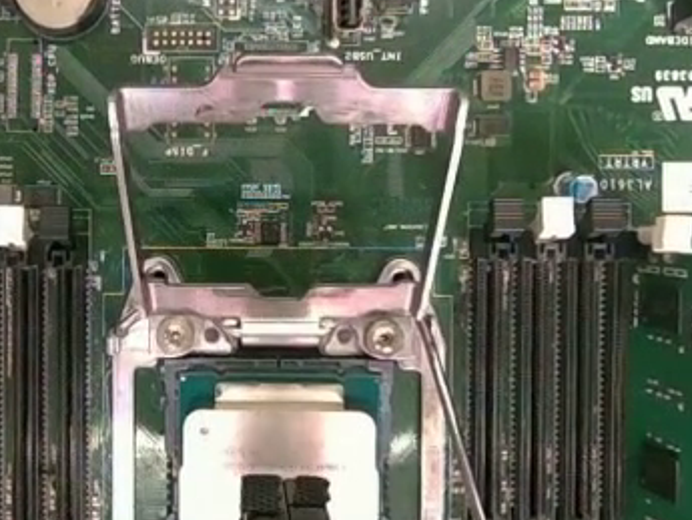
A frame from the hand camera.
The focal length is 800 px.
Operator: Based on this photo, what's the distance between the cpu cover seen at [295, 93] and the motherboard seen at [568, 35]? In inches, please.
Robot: 2.6 inches
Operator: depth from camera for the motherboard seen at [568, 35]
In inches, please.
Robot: 7.4 inches
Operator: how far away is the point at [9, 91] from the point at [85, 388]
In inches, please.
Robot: 2.8 inches
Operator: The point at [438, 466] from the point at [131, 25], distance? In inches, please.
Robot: 4.8 inches
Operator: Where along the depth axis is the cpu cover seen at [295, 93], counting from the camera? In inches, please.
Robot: 6.9 inches
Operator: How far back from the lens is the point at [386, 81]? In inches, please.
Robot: 7.0 inches
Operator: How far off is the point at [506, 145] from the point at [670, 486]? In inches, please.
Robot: 3.1 inches
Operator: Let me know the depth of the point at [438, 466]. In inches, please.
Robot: 7.4 inches
